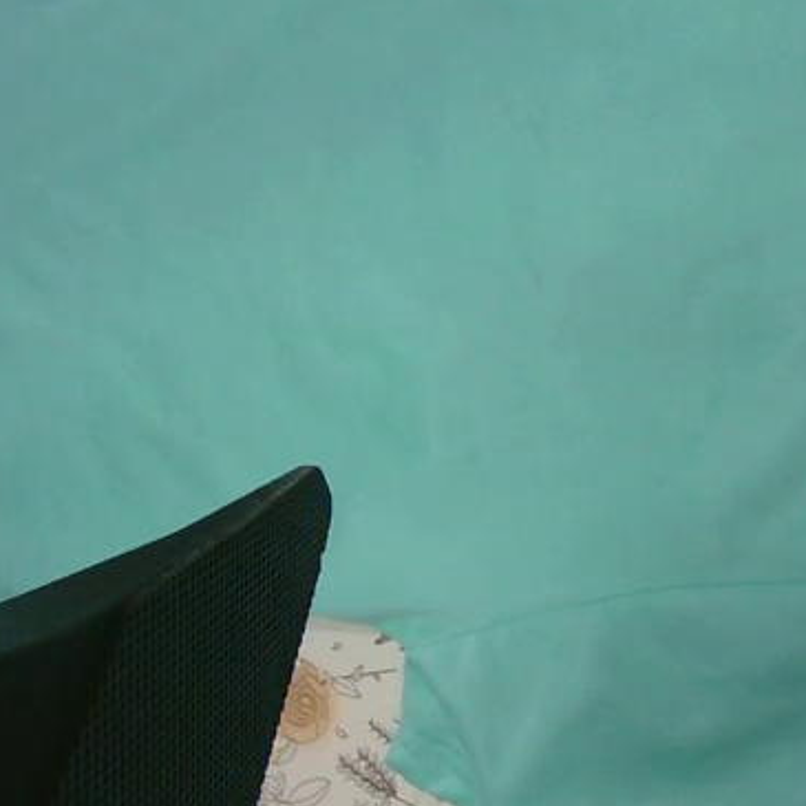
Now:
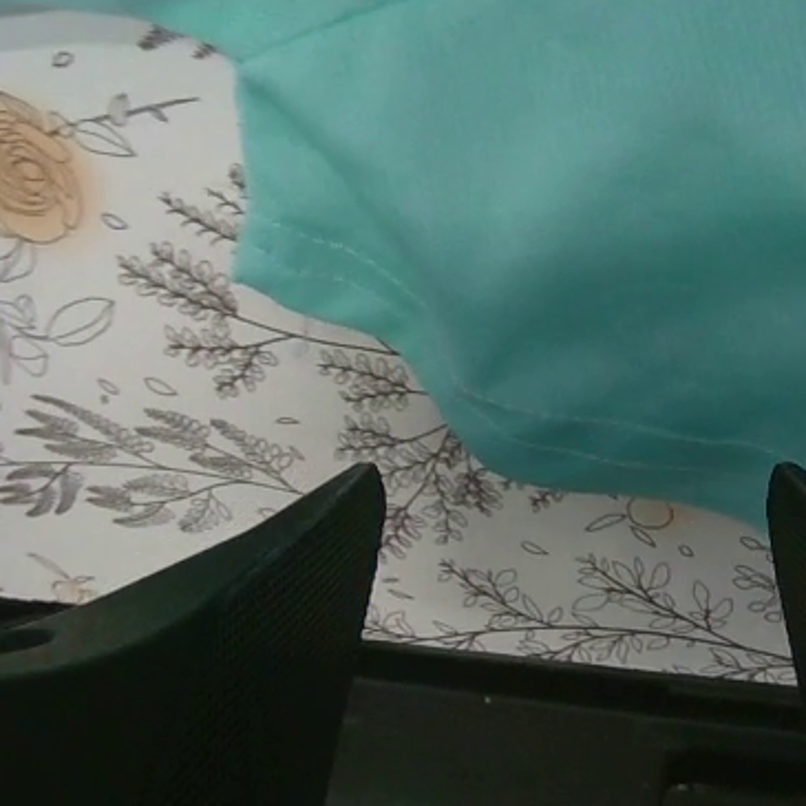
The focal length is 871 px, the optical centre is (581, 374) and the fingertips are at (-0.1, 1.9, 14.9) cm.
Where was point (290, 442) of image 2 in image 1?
out of view
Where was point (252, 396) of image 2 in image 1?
out of view
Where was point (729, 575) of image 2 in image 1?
out of view
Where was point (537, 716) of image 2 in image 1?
out of view
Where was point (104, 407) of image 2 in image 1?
out of view
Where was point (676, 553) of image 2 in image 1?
out of view
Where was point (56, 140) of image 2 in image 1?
[323, 686]
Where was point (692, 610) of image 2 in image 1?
out of view
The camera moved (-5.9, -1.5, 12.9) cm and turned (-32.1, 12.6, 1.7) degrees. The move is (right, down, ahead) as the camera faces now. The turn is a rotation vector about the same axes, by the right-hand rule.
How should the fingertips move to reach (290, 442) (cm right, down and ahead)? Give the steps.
Same point in image 1: out of view, so can't triangulate
Depth by eye ≈ 18.3 cm
Right of the camera = (x − centre x) × depth / focal length = (290 − 581) × 18.3 / 871 = -6.1 cm
Down from the camera = (y − centre y) × depth / focal length = (442 − 374) × 18.3 / 871 = 1.4 cm
Offset = (right, down, depth) − fingertips = (-6.1, 1.4, 18.3) − (-0.1, 1.9, 14.9) = (-6.0, -0.5, 3.4) cm
Is that point where the fingertips would close? no
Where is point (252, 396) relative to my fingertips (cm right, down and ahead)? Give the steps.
Same point in image 1: out of view, so can't triangulate
Depth by eye ≈ 17.9 cm
Right of the camera = (x − centre x) × depth / focal length = (252 − 581) × 17.9 / 871 = -6.8 cm
Down from the camera = (y − centre y) × depth / focal length = (396 − 374) × 17.9 / 871 = 0.5 cm
Offset = (right, down, depth) − fingertips = (-6.8, 0.5, 17.9) − (-0.1, 1.9, 14.9) = (-6.7, -1.4, 3.0) cm
Is that point where the fingertips would close? no
